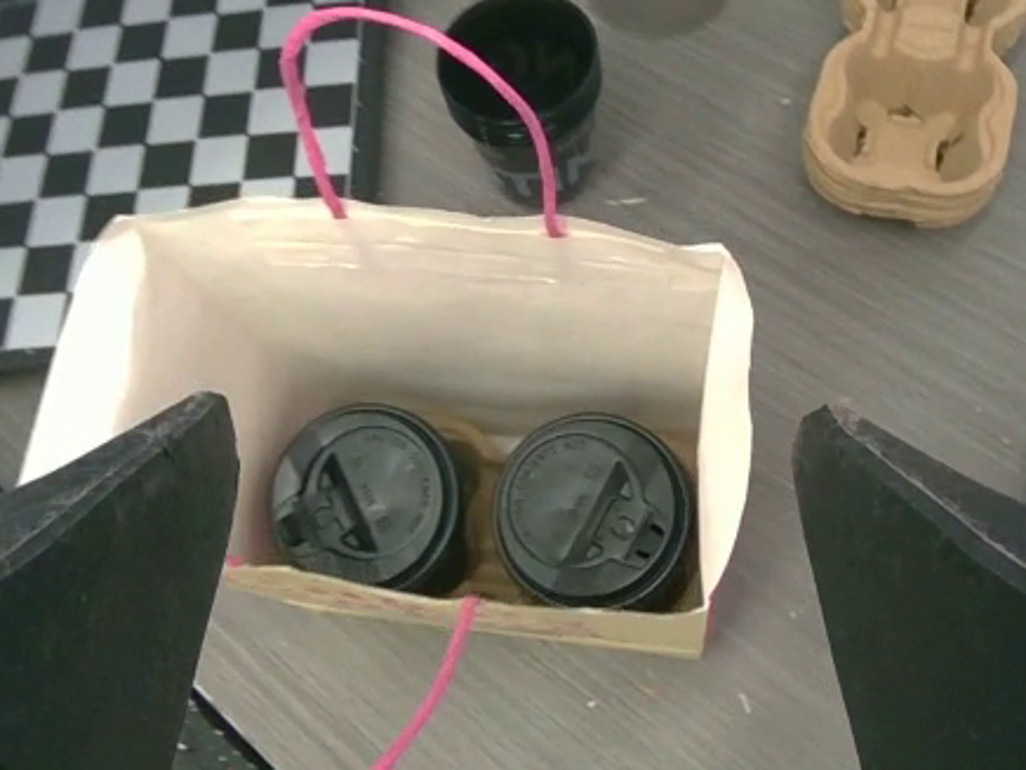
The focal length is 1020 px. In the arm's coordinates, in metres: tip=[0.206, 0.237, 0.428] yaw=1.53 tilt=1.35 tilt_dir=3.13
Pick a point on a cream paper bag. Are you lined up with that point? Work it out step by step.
Cream paper bag: pixel (420, 290)
Going straight down, the gripper lands at: (634, 710)
Offset right in the picture ≈ -0.065 m
Offset up in the picture ≈ 0.129 m
Picture right, in the arm's axes = (cos(yaw), sin(yaw)) = (cos(1.53), sin(1.53)) = (0.041, 0.999)
Picture up, in the arm's axes = (-sin(yaw), cos(yaw)) = (-0.999, 0.041)
Move = offset right × picture right + offset up × picture up = -0.065 × (0.041, 0.999) + 0.129 × (-0.999, 0.041) = (-0.132, -0.060) m
Goal = tip + move = (0.206, 0.237) + (-0.132, -0.060) = (0.074, 0.177) m
Length of the move = √((-0.132)² + (-0.060)²) = 0.145 m
Lined up (within 0.02 m)? 0.145 ≥ 0.02, so no
